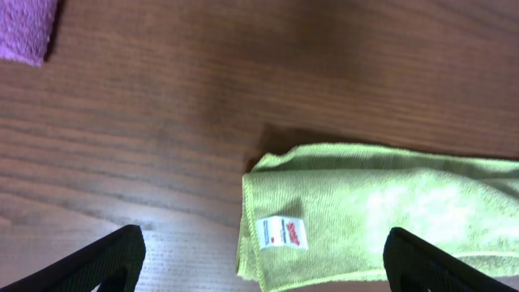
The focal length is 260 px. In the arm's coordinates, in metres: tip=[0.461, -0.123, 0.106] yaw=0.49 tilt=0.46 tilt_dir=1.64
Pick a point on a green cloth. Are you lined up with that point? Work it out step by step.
Green cloth: pixel (359, 190)
Where the gripper would land: (232, 183)
Offset right in the picture ≈ 0.096 m
Offset up in the picture ≈ -0.003 m
Picture right, in the arm's axes = (cos(yaw), sin(yaw)) = (cos(0.49), sin(0.49)) = (0.882, 0.471)
Picture up, in the arm's axes = (-sin(yaw), cos(yaw)) = (-0.471, 0.882)
Move = offset right × picture right + offset up × picture up = 0.096 × (0.882, 0.471) + (-0.003) × (-0.471, 0.882) = (0.086, 0.043) m
Target = tip + move = (0.461, -0.123) + (0.086, 0.043) = (0.547, -0.080) m
Distance to move = √(0.086² + 0.043²) = 0.096 m
Lined up (within 0.02 m)? 0.096 ≥ 0.02, so no
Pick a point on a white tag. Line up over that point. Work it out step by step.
White tag: pixel (281, 232)
Where the gripper would land: (232, 183)
Offset right in the picture ≈ 0.032 m
Offset up in the picture ≈ -0.031 m
Picture right, in the arm's axes = (cos(yaw), sin(yaw)) = (cos(0.49), sin(0.49)) = (0.882, 0.471)
Picture up, in the arm's axes = (-sin(yaw), cos(yaw)) = (-0.471, 0.882)
Move = offset right × picture right + offset up × picture up = 0.032 × (0.882, 0.471) + (-0.031) × (-0.471, 0.882) = (0.043, -0.012) m
Target = tip + move = (0.461, -0.123) + (0.043, -0.012) = (0.504, -0.135) m
Distance to move = √(0.043² + (-0.012)²) = 0.045 m
Lined up before the move (within 0.02 m)? 0.045 ≥ 0.02, so no
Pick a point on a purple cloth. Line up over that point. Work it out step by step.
Purple cloth: pixel (26, 15)
Where the gripper would land: (232, 183)
Offset right in the picture ≈ -0.126 m
Offset up in the picture ≈ 0.109 m
Picture right, in the arm's axes = (cos(yaw), sin(yaw)) = (cos(0.49), sin(0.49)) = (0.882, 0.471)
Picture up, in the arm's axes = (-sin(yaw), cos(yaw)) = (-0.471, 0.882)
Move = offset right × picture right + offset up × picture up = -0.126 × (0.882, 0.471) + 0.109 × (-0.471, 0.882) = (-0.162, 0.037) m
Target = tip + move = (0.461, -0.123) + (-0.162, 0.037) = (0.299, -0.086) m
Distance to move = √((-0.162)² + 0.037²) = 0.166 m
Lined up before the move (within 0.02 m)? 0.166 ≥ 0.02, so no
